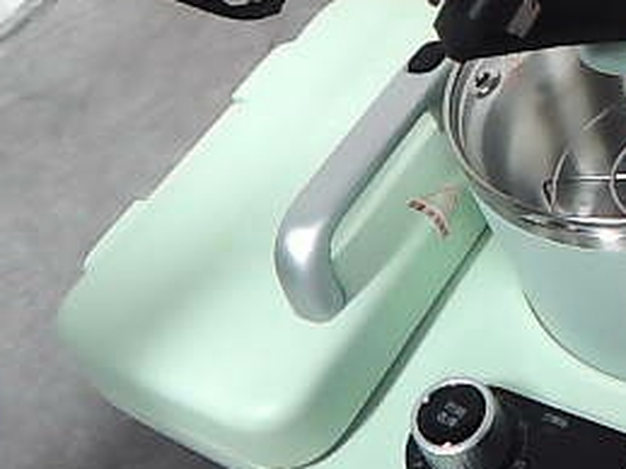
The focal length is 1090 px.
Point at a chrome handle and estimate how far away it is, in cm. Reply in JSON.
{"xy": [303, 250], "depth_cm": 43.5}
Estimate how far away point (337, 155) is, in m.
0.459
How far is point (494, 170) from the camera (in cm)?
40.1
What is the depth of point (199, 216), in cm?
52.9
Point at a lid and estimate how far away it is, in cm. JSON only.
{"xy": [598, 146], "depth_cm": 39.8}
